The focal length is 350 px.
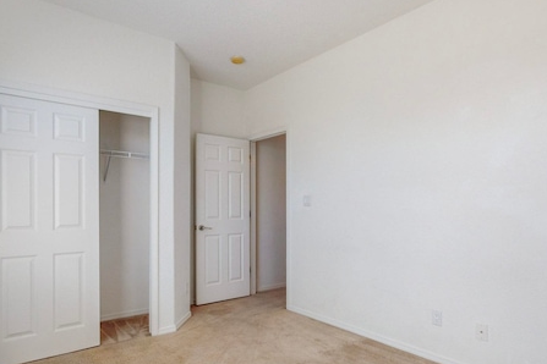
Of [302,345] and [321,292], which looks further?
[321,292]

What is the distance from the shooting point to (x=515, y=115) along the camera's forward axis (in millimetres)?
2340

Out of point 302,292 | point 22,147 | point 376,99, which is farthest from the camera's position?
point 302,292

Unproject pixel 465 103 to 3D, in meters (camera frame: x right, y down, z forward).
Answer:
(1.38, -0.56, 2.60)

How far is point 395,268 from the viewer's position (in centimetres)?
294

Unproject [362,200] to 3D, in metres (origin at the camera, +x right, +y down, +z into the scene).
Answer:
(0.82, 0.18, 3.23)

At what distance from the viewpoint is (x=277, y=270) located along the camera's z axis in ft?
16.4

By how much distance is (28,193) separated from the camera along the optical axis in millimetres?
2636

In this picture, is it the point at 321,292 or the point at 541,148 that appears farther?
the point at 321,292

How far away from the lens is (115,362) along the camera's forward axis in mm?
2566

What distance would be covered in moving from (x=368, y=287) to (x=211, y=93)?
117 inches

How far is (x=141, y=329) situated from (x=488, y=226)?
3.10 meters

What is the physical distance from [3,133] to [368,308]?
3267mm

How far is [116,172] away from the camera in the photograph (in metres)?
3.64

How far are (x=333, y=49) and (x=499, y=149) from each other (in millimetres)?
1871

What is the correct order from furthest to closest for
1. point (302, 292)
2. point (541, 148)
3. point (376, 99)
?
point (302, 292), point (376, 99), point (541, 148)

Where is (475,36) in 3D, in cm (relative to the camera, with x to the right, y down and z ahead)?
(142, -102, 258)

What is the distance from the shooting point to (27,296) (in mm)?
2586

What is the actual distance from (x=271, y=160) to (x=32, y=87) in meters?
2.98

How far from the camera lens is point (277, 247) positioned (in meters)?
5.01

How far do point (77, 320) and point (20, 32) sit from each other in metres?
2.28

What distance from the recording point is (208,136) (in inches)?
167

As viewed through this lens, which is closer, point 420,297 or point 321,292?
point 420,297
